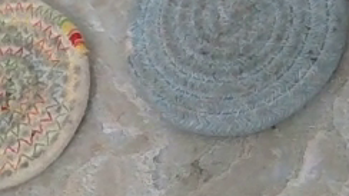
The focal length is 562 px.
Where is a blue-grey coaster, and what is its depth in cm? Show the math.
Position in the image: (238, 33)
Opposite edges: (129, 30), (348, 30)
Size in pixels = 348 - 129 = 219 px
Actual size ≈ 10.2 cm
Depth = focal length * actual size / size in pixels = 562 * 10.2 / 219 = 26.2 cm
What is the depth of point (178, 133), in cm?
25.6
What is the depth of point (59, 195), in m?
0.26
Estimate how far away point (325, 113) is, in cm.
24.0
